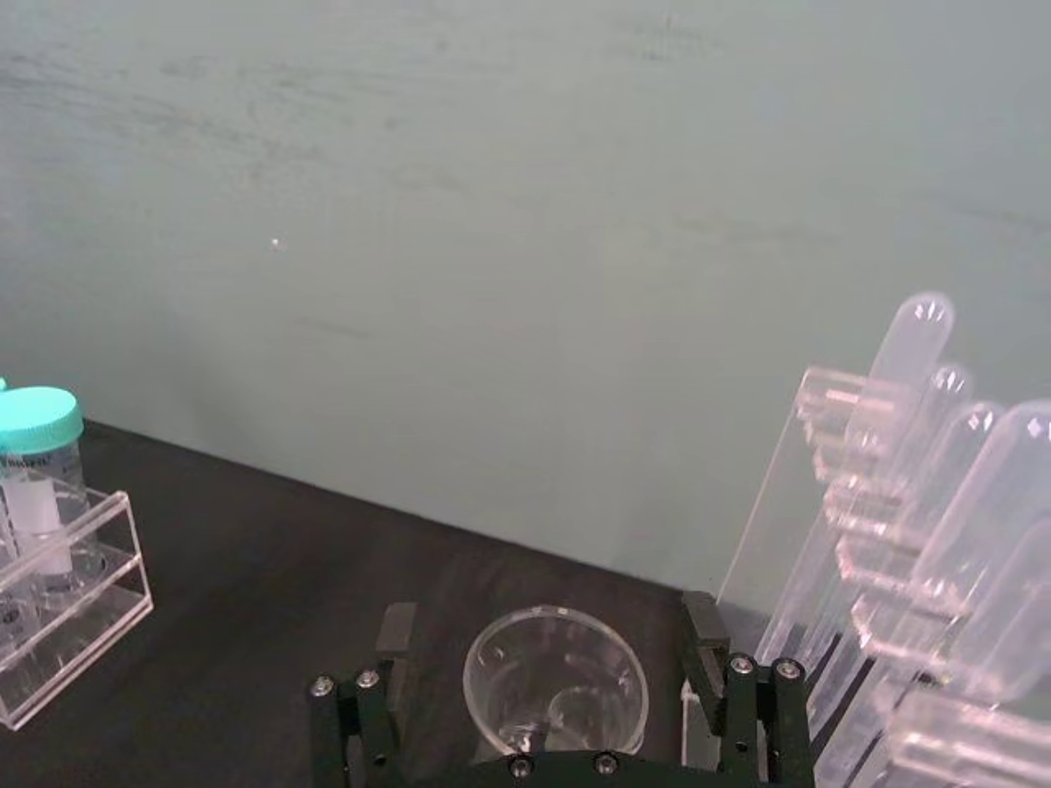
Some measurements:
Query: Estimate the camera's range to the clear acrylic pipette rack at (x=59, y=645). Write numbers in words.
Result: Twenty-nine centimetres.
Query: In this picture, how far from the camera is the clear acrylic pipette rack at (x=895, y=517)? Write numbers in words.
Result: Seventeen centimetres.
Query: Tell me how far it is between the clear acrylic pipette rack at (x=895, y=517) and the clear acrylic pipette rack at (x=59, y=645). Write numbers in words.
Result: Thirty-five centimetres.
